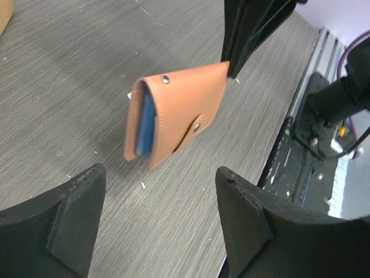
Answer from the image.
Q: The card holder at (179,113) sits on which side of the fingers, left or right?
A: right
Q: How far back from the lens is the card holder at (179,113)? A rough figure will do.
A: 18 centimetres
